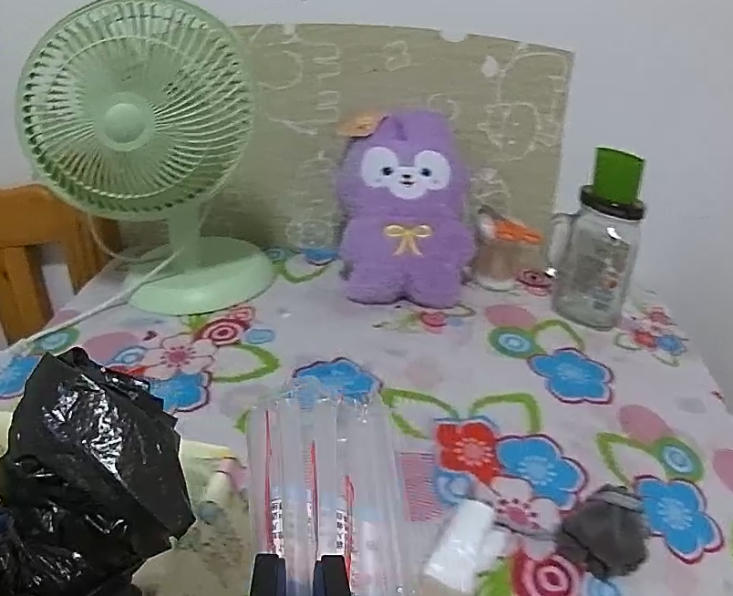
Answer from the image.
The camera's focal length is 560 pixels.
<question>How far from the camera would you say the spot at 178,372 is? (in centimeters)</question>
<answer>47.0 cm.</answer>
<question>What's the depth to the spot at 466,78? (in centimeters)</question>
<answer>62.1 cm.</answer>
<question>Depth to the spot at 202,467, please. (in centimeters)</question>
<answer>24.7 cm.</answer>
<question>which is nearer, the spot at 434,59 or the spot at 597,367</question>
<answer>The spot at 597,367.</answer>
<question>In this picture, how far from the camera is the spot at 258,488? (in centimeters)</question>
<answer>13.6 cm.</answer>
